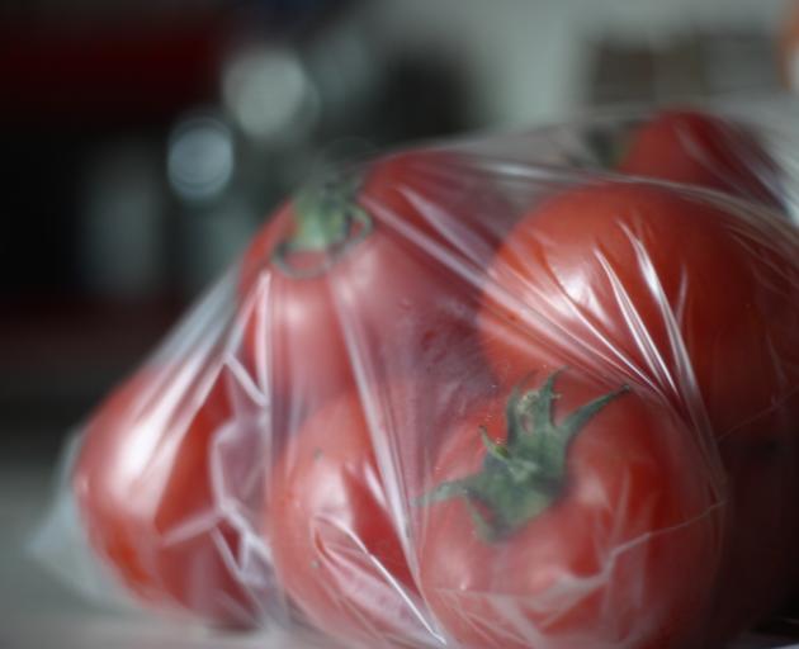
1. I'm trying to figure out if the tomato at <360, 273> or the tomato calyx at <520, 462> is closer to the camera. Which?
the tomato calyx
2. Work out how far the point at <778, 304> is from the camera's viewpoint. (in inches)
14.5 in
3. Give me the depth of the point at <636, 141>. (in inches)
17.1 in
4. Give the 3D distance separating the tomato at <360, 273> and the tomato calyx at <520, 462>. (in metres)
0.086 m
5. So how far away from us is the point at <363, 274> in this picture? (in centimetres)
40.5 cm
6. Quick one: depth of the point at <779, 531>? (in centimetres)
36.9 cm
